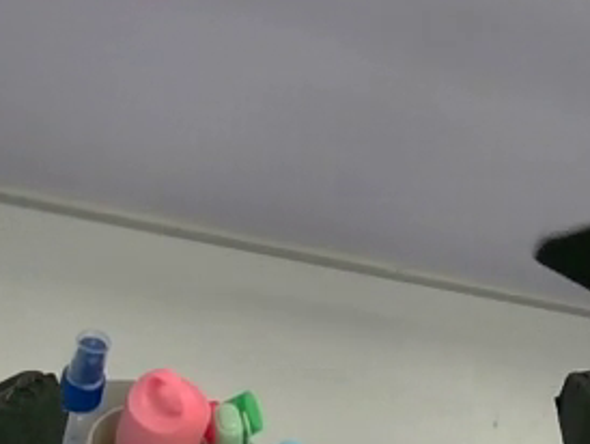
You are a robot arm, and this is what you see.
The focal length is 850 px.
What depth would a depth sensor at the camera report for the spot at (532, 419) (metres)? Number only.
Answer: 0.734
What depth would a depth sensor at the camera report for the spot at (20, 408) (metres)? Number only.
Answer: 0.133
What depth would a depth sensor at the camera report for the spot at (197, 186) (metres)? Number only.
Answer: 0.826
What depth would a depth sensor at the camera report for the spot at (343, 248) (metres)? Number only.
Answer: 0.889
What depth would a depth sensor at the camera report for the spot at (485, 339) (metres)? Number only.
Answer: 0.818
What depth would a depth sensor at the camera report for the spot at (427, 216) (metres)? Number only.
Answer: 0.882
